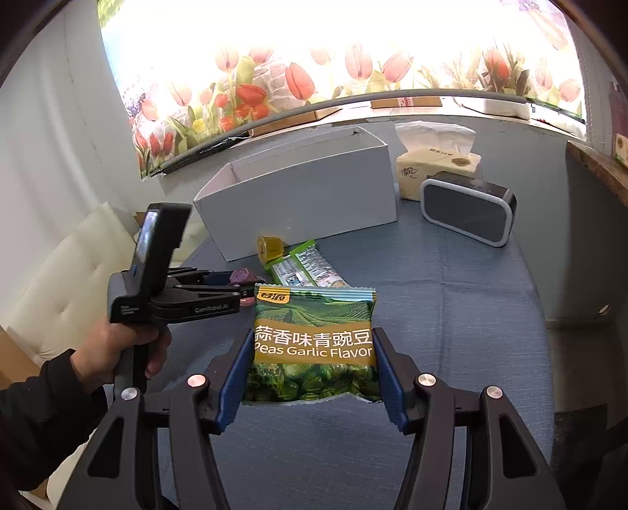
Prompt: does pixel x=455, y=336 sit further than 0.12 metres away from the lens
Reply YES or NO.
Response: YES

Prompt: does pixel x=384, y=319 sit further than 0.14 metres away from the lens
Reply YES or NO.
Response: YES

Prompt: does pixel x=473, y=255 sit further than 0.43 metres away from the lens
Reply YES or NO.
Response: NO

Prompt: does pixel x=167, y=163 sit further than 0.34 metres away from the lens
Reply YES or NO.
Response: YES

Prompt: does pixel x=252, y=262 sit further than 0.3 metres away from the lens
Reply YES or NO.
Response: YES

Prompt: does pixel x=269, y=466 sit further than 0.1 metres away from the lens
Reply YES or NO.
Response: YES

